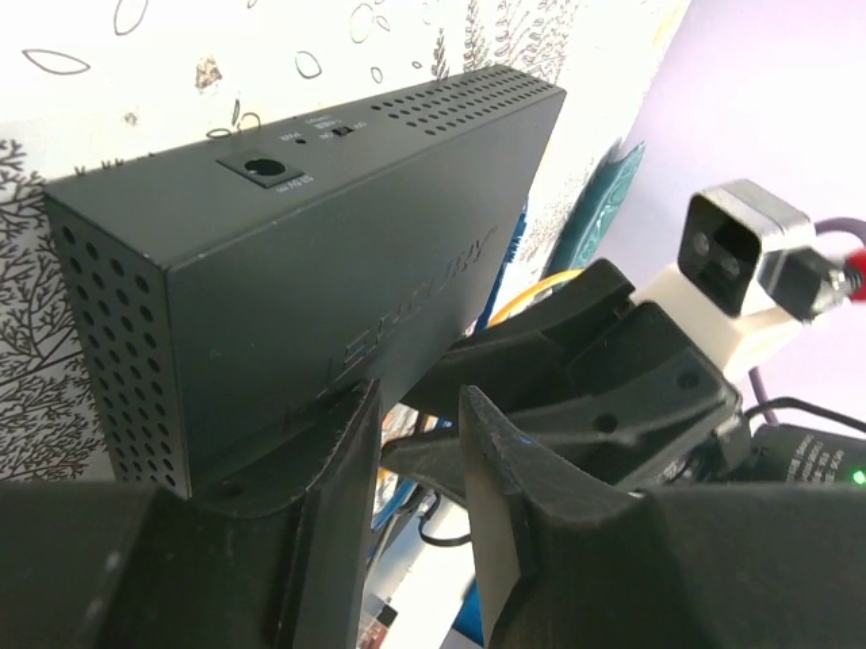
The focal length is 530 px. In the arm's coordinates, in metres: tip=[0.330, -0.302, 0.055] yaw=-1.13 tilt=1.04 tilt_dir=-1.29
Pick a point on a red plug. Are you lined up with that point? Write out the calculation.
Red plug: pixel (855, 260)
Spot straight below the gripper: (376, 370)
Offset right in the image ≈ 0.129 m
Offset up in the image ≈ -0.009 m, after correcting for the viewing angle (in raw pixels, the point is above the landing spot)
Image right, in the arm's axes = (cos(yaw), sin(yaw)) = (cos(-1.13), sin(-1.13)) = (0.427, -0.904)
Image up, in the arm's axes = (-sin(yaw), cos(yaw)) = (0.904, 0.427)
Move = offset right · image right + offset up · image up = 0.129 · (0.427, -0.904) + (-0.009) · (0.904, 0.427) = (0.047, -0.120) m
New position = tip + move = (0.330, -0.302) + (0.047, -0.120) = (0.377, -0.422) m
Distance to move = √(0.047² + (-0.120)²) = 0.129 m
Lined up (within 0.02 m)? 0.129 ≥ 0.02, so no
